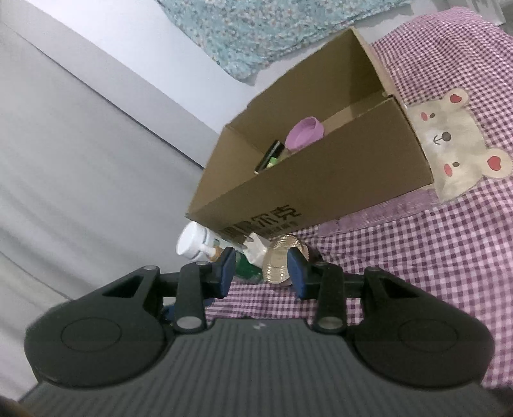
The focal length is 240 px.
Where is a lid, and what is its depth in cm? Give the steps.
Position in the image: (193, 236)
Edges: (183, 256), (200, 224)
Apparent span = sqrt((200 - 183)**2 + (256 - 224)**2) = 36 px
Real span ~ 4.9 cm
Distance from the camera = focal length * real span / apparent span = 240 * 4.9 / 36 = 32.7 cm
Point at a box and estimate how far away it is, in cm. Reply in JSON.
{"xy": [367, 159], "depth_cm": 20.1}
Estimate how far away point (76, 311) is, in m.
0.051
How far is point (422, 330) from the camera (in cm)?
4.7
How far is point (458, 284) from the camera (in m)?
0.140
